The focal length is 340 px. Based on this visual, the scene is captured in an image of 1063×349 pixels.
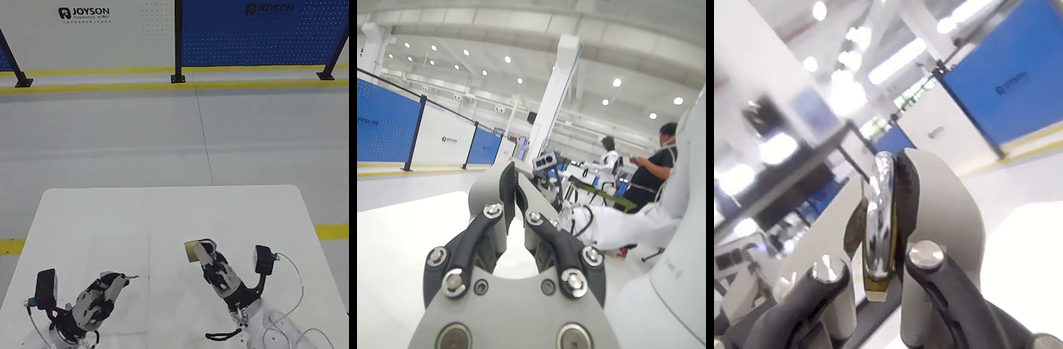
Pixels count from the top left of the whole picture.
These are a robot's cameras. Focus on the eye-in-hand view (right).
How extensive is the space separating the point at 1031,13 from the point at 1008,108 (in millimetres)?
893

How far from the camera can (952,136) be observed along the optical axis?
375.8 centimetres

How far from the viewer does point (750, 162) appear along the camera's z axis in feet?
19.39

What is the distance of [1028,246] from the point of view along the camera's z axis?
60.3 cm

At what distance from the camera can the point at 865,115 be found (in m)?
6.51

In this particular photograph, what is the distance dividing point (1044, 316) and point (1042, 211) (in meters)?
0.28

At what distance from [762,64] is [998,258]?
2983 mm

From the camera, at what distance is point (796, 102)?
3.12 metres

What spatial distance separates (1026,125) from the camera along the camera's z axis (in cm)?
304.2

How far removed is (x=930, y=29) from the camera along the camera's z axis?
6280mm

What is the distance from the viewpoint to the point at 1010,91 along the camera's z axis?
291.4 cm

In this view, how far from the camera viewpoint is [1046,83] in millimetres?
2633

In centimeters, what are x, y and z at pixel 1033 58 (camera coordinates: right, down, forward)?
(109.5, -88.7, 257.0)

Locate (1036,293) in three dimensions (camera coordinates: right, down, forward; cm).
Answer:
(21.6, 17.6, 48.7)

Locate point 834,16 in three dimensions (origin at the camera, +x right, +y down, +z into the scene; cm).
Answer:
(-91.9, -264.5, 564.6)
